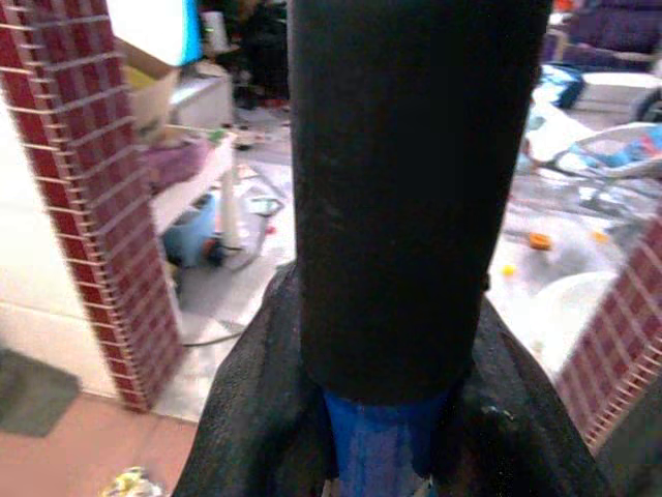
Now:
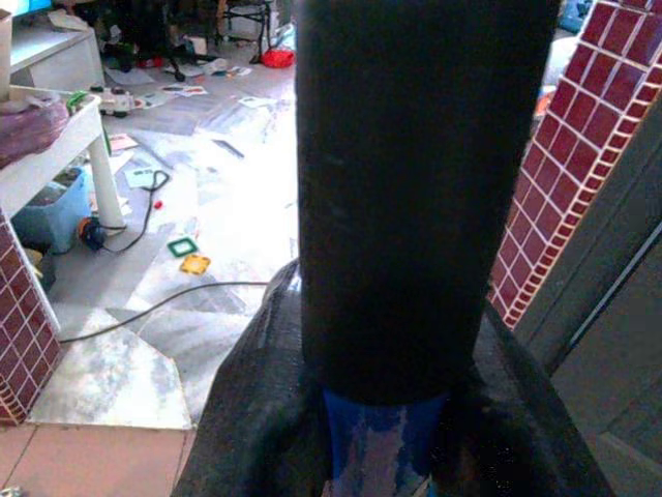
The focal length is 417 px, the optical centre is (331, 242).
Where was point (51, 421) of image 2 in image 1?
[170, 415]
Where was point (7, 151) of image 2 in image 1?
[164, 179]
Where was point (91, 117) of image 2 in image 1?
[224, 150]
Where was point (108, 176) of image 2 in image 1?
[231, 202]
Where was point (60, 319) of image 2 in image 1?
[184, 324]
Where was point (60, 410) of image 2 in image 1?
[178, 406]
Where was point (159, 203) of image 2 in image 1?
[271, 228]
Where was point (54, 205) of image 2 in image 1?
[187, 225]
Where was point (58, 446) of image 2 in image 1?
[175, 438]
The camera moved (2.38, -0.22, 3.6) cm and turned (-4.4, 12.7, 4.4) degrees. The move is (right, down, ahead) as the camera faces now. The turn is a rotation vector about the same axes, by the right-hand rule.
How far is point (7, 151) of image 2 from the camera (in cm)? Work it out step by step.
Match in image 1: (164, 179)
Lens distortion: small
Without the rotation = (164, 179) rotated by (4.4, -12.7, -4.4) degrees = (34, 154)
Disparity in x = 34 - 7 = 27 px
Pixels from centre = 34 - 331 = -297 px
Depth = (focal length * move right - pixels from centre * move ahead) / disparity = (417 * 2.38 - (-297) * 3.6) / 27 = (992.46 - (-1069.2)) / 27 = 2061.66 / 27 = 76.4 cm
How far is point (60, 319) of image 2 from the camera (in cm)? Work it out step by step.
Match in image 1: (184, 324)
Lens distortion: small
Without the rotation = (184, 324) rotated by (4.4, -12.7, -4.4) degrees = (79, 314)
Disparity in x = 79 - 60 = 19 px
Pixels from centre = 79 - 331 = -252 px
Depth = (focal length * move right - pixels from centre * move ahead) / disparity = (417 * 2.38 - (-252) * 3.6) / 19 = (992.46 - (-907.2)) / 19 = 1899.66 / 19 = 100.0 cm
